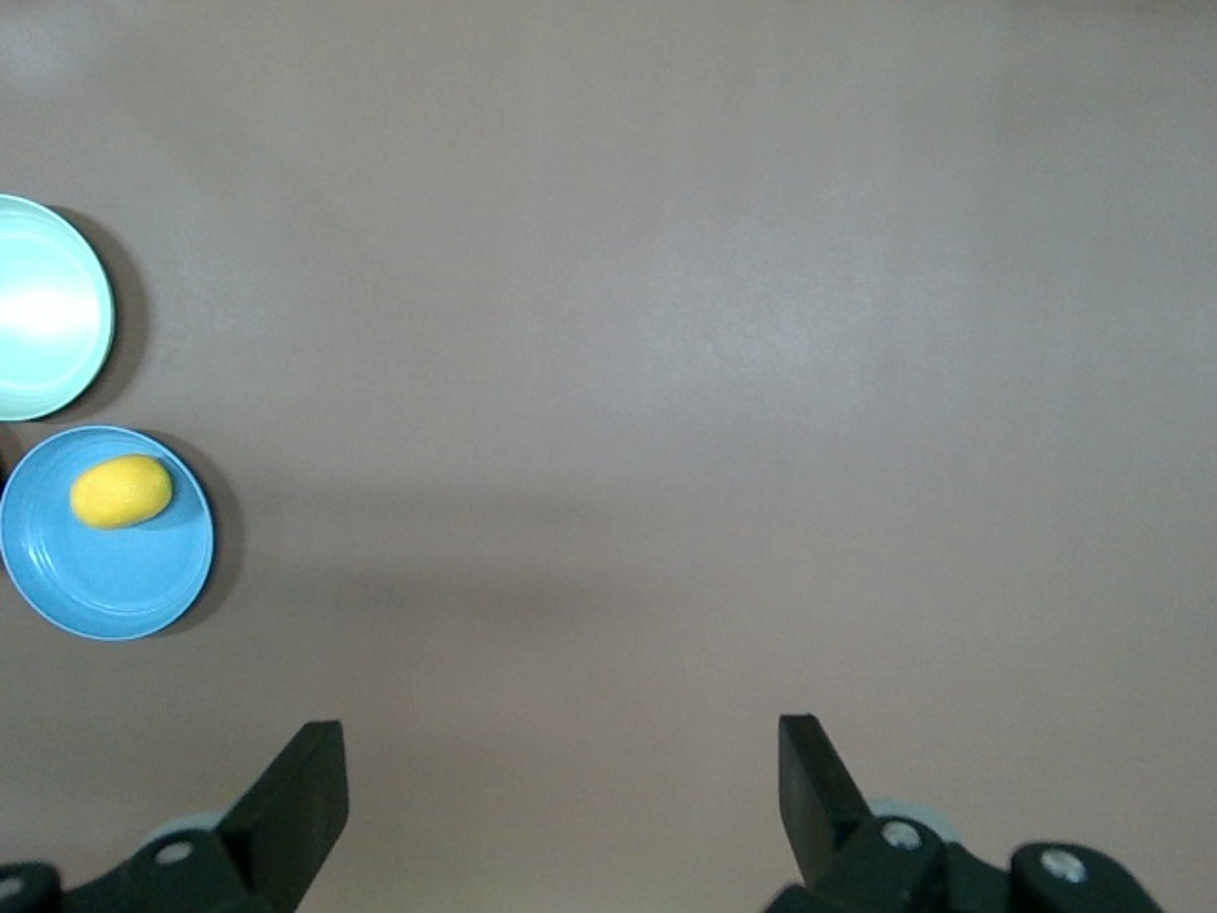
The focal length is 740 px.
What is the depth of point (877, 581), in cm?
66.2
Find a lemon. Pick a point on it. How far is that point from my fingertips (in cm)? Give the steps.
Where the fingertips would meet: at (564, 727), depth ≈ 16.4 cm
Lemon: at (122, 493), depth ≈ 61.0 cm
Ahead = object depth - fingertip depth = 61.0 - 16.4 = 44.6 cm
Right of the fingertips ≈ -40.0 cm
Down from the fingertips ≈ -3.1 cm
Straight-line distance = sqrt(ahead^2 + right^2 + down^2) = sqrt(44.6^2 + (-40.0)^2 + (-3.1)^2) = 60.0 cm
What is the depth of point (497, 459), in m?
0.668
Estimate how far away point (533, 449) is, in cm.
66.6
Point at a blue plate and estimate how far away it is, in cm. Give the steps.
Pixel: (115, 581)
Edges: (108, 427), (108, 640)
Apparent size = 640 - 427 = 213 px
True size ≈ 19.7 cm
Depth = focal length * true size / apparent size = 740 * 19.7 / 213 = 68.4 cm
